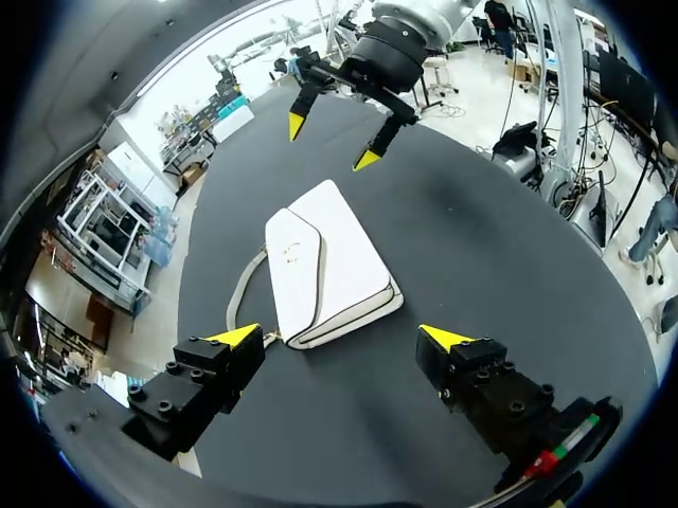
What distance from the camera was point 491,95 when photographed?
67.30 inches

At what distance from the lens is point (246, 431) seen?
0.213 m

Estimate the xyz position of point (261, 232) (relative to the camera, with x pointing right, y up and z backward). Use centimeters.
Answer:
(-15.5, 3.9, -42.8)

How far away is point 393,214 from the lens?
0.318 meters

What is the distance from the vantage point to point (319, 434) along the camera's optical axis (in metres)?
0.189

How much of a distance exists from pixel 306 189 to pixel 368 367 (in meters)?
0.349

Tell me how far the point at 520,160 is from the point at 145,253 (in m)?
4.013

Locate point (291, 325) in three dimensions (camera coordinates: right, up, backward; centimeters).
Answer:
(-4.9, -7.7, -22.2)

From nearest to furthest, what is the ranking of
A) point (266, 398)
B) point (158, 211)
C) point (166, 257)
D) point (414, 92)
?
point (266, 398) < point (414, 92) < point (166, 257) < point (158, 211)

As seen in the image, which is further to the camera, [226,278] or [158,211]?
[158,211]

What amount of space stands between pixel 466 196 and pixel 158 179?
5.590 metres

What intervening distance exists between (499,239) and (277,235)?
29.9 centimetres

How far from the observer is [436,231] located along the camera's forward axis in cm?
27.3

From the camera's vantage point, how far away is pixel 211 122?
3.842 m

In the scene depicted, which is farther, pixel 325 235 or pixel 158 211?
pixel 158 211

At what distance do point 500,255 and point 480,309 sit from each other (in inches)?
2.89

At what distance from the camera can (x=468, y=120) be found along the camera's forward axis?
1.577m

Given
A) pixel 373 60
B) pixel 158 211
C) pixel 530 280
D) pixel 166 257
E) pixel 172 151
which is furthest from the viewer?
pixel 172 151

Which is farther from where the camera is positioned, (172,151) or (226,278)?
(172,151)

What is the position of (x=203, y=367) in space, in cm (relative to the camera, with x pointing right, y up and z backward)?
(-4.9, -4.2, -6.2)

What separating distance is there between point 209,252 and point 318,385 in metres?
0.417

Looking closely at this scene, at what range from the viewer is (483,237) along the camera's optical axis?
0.239m

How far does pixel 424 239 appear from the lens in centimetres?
27.4
